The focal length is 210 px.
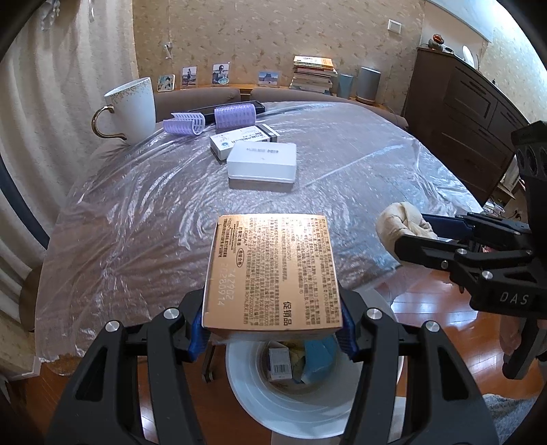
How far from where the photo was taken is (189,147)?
0.952ft

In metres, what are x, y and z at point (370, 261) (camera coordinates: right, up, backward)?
(0.090, -0.034, -0.176)

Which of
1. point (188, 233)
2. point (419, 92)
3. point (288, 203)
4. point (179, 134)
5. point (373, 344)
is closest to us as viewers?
point (373, 344)

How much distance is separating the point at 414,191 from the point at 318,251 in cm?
24.6

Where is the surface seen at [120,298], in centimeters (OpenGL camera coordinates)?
(-13.0, -6.4, -13.8)

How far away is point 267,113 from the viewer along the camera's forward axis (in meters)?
0.38

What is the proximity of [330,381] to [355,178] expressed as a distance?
1.398 feet

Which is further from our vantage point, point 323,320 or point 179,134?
point 179,134

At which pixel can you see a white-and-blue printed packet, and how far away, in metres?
(243,135), 0.280 metres

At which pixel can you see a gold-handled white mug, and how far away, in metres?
[132,110], 0.250 metres

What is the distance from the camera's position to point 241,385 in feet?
0.75

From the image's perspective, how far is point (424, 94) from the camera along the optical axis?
2.613 ft

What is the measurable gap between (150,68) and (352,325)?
1906 millimetres

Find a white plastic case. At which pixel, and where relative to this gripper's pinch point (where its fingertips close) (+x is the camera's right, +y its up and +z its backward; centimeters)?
(262,161), offset (-1.1, 10.4, -9.5)

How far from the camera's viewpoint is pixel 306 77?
3.301 ft

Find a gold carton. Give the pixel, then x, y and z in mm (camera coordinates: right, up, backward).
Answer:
(272, 270), at (0, -19, -84)

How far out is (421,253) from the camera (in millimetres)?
110

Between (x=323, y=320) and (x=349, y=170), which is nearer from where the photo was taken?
(x=323, y=320)

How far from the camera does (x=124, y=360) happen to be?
0.157ft

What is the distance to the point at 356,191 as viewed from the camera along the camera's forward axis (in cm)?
23.7

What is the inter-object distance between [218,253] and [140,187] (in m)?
0.21
